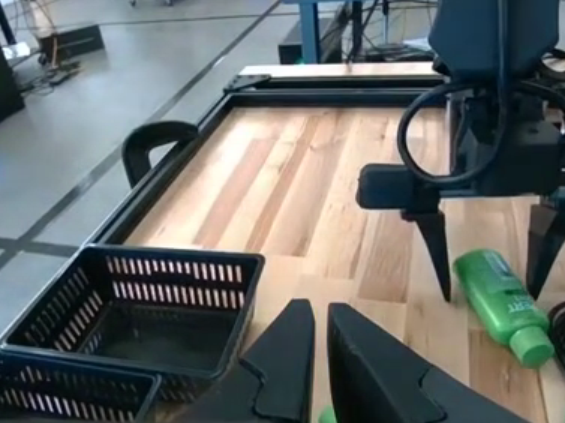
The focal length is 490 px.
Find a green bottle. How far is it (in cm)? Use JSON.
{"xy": [514, 320], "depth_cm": 32.4}
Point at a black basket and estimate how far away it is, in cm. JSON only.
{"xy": [141, 308], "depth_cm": 40.8}
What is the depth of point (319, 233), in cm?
46.6
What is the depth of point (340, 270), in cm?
41.9
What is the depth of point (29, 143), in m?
2.875
